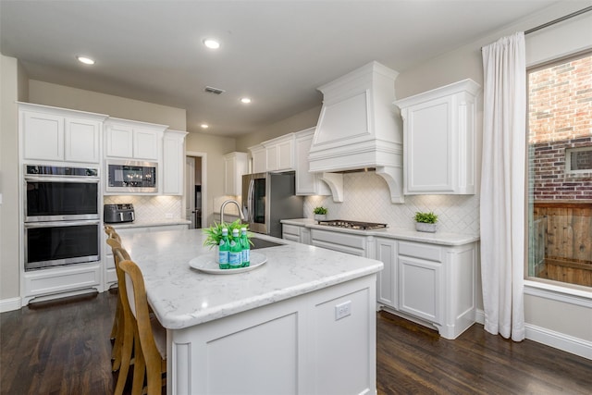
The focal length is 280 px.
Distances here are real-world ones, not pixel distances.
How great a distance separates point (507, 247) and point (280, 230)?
3.02 meters

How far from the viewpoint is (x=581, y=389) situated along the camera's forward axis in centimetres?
187

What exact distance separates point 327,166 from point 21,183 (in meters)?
3.71

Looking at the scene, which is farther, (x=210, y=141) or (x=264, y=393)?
(x=210, y=141)

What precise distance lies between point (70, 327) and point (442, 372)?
133 inches

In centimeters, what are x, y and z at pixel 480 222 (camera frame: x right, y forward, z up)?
(179, 275, -24)

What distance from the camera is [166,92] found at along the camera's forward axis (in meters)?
4.20

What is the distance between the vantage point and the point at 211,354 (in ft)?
3.60

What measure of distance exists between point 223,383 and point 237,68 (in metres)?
3.33

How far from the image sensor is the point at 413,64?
3.40 metres

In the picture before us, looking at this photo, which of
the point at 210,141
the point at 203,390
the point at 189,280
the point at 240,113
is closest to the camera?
the point at 203,390

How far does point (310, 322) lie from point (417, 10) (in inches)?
103

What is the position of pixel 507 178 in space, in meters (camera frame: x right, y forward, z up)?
(1.90, 2.55, 0.17)

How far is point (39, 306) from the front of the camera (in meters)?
3.33

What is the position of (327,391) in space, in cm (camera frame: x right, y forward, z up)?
(16, 146, -100)

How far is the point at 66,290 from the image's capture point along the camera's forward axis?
3609 millimetres

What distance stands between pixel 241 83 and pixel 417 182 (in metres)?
2.65

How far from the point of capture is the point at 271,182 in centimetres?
462

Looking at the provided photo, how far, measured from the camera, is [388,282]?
10.0 feet

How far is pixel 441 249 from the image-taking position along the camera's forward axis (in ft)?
8.50

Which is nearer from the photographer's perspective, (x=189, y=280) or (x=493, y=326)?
(x=189, y=280)

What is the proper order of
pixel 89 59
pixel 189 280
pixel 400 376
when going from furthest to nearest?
1. pixel 89 59
2. pixel 400 376
3. pixel 189 280

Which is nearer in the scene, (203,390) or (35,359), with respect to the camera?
(203,390)
